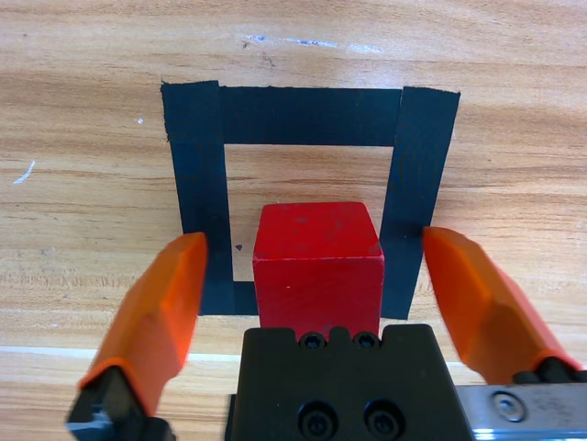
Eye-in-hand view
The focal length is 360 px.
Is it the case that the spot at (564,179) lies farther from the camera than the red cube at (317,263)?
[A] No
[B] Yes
[B]
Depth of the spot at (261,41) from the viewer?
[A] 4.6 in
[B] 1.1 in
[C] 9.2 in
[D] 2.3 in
[A]
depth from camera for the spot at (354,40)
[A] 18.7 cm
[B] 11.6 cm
[B]
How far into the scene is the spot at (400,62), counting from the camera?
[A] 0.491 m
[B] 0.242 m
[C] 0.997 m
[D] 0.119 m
[D]
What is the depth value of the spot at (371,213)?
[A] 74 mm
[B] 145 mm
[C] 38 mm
[B]
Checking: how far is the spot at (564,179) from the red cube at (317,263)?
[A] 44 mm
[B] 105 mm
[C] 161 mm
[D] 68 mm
[B]
